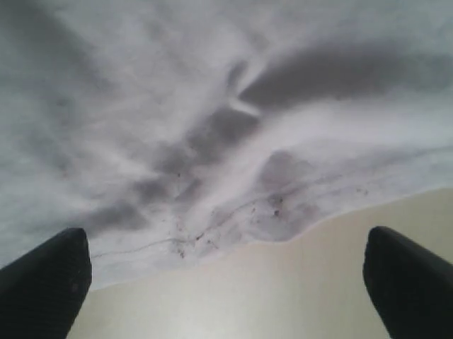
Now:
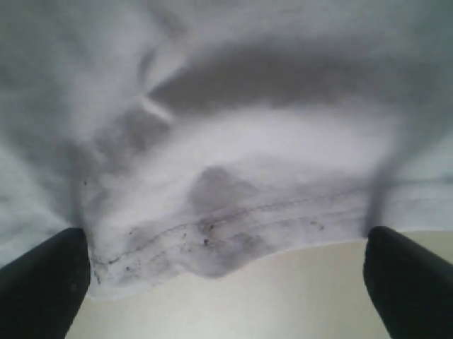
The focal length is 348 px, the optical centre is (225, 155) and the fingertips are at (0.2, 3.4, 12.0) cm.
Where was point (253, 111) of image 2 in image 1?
[315, 104]
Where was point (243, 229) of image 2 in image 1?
[304, 200]
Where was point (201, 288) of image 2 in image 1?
[266, 253]
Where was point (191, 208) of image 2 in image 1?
[260, 187]
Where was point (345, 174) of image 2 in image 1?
[387, 148]
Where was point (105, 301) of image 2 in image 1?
[189, 270]
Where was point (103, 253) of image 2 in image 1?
[192, 232]
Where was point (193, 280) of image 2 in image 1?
[260, 246]
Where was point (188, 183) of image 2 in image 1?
[259, 166]
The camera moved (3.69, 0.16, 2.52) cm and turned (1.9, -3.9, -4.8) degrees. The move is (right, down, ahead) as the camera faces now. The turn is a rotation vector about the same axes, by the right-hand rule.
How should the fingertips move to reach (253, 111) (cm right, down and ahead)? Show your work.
Match in image 1: (315, 104)
Lens distortion: small
With the camera's turn undone = (315, 104) rotated by (-1.9, 3.9, 4.8) degrees = (344, 124)
Disparity in x = 344 - 253 = 91 px
Pixels from centre = 344 - 225 = 119 px
Depth = (focal length · move right - pixels from centre · move ahead) / disparity = (348 · 3.69 - 119 · 2.52) / 91 = (1284.12 - 299.88) / 91 = 984.24 / 91 = 10.8 cm
Right of the camera = (x - centre x) · depth / focal length = (253 - 225) · 10.8 / 348 = 0.9 cm
Down from the camera = (y - centre y) · depth / focal length = (111 - 155) · 10.8 / 348 = -1.4 cm
From the fingertips = (right, down, depth) - fingertips = (0.9, -1.4, 10.8) - (0.2, 3.4, 12.0) = (0.7, -4.8, -1.2) cm
Would closing now pinch that exact spot? no
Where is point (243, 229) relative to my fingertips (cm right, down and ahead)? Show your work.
Match in image 1: (304, 200)
Lens distortion: small
With the camera's turn undone = (304, 200) rotated by (-1.9, 3.9, 4.8) degrees = (325, 220)
Disparity in x = 325 - 243 = 82 px
Pixels from centre = 325 - 225 = 100 px
Depth = (focal length · move right - pixels from centre · move ahead) / disparity = (348 · 3.69 - 100 · 2.52) / 82 = (1284.12 - 252) / 82 = 1032.12 / 82 = 12.6 cm
Right of the camera = (x - centre x) · depth / focal length = (243 - 225) · 12.6 / 348 = 0.7 cm
Down from the camera = (y - centre y) · depth / focal length = (229 - 155) · 12.6 / 348 = 2.7 cm
From the fingertips = (right, down, depth) - fingertips = (0.7, 2.7, 12.6) - (0.2, 3.4, 12.0) = (0.5, -0.7, 0.6) cm
Would closing now pinch that exact spot? maybe
